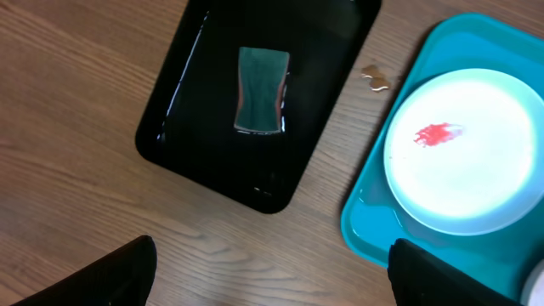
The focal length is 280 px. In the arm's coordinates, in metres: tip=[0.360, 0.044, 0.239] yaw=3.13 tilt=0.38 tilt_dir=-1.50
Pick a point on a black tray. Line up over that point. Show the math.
Black tray: pixel (246, 164)
Where the gripper would land: (278, 165)
Offset right in the picture ≈ -0.039 m
Offset up in the picture ≈ 0.002 m
Picture right, in the arm's axes = (cos(yaw), sin(yaw)) = (cos(3.13), sin(3.13)) = (-1.000, 0.012)
Picture up, in the arm's axes = (-sin(yaw), cos(yaw)) = (-0.012, -1.000)
Move = offset right · picture right + offset up · picture up = -0.039 · (-1.000, 0.012) + 0.002 · (-0.012, -1.000) = (0.039, -0.002) m
Goal = tip + move = (0.360, 0.044) + (0.039, -0.002) = (0.399, 0.042) m
Length of the move = √(0.039² + (-0.002)²) = 0.039 m
Lined up to begin with (within 0.02 m)? 0.039 ≥ 0.02, so no
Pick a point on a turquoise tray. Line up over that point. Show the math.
Turquoise tray: pixel (471, 42)
Where the gripper would land: (278, 165)
Offset right in the picture ≈ 0.218 m
Offset up in the picture ≈ 0.148 m
Picture right, in the arm's axes = (cos(yaw), sin(yaw)) = (cos(3.13), sin(3.13)) = (-1.000, 0.012)
Picture up, in the arm's axes = (-sin(yaw), cos(yaw)) = (-0.012, -1.000)
Move = offset right · picture right + offset up · picture up = 0.218 · (-1.000, 0.012) + 0.148 · (-0.012, -1.000) = (-0.220, -0.145) m
Goal = tip + move = (0.360, 0.044) + (-0.220, -0.145) = (0.140, -0.101) m
Length of the move = √((-0.220)² + (-0.145)²) = 0.263 m
Lined up to begin with (within 0.02 m)? 0.263 ≥ 0.02, so no
